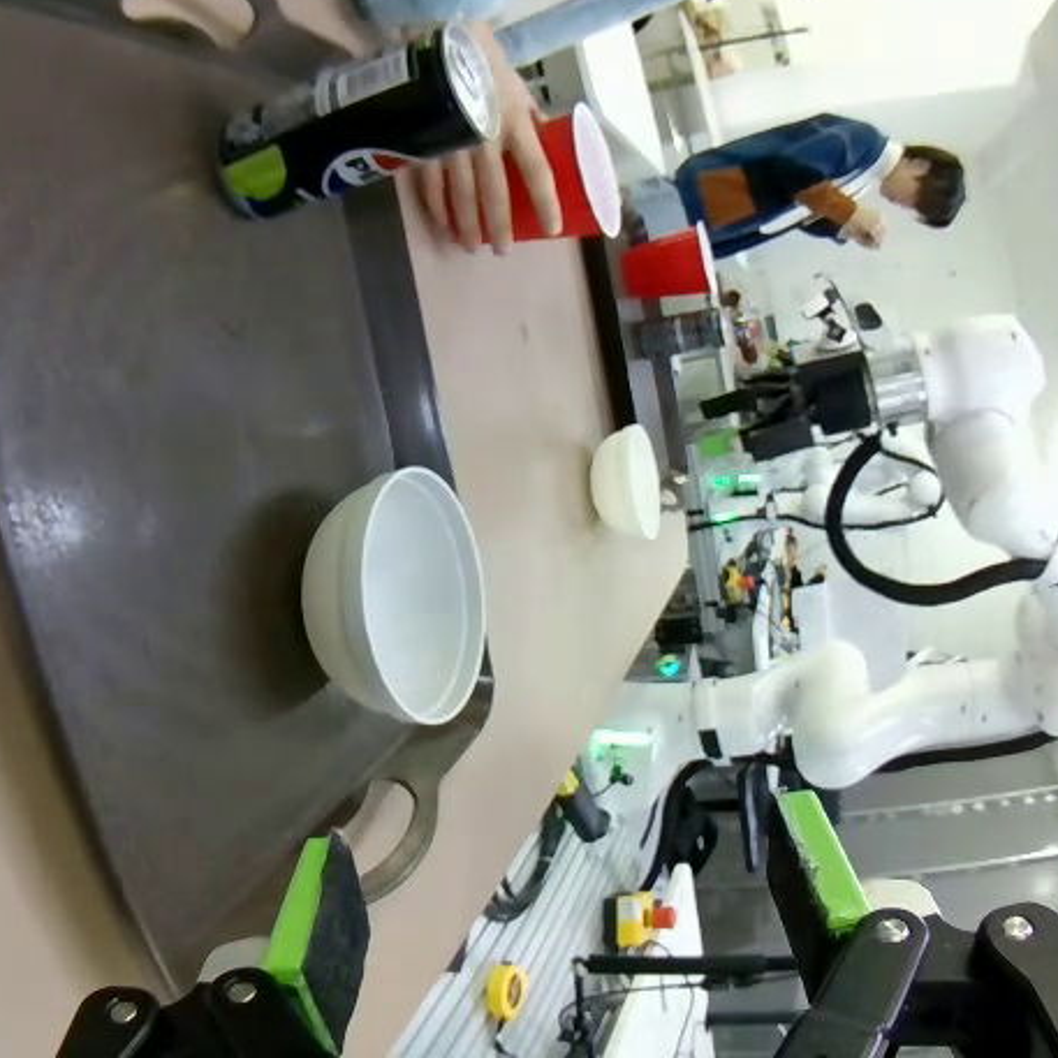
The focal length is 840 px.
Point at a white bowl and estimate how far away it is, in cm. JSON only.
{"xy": [626, 468], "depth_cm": 77.1}
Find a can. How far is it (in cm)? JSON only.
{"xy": [420, 103], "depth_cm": 28.9}
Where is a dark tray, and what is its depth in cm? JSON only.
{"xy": [193, 376], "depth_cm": 30.4}
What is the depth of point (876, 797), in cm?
385.9
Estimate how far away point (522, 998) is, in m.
0.835
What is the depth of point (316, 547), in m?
0.334
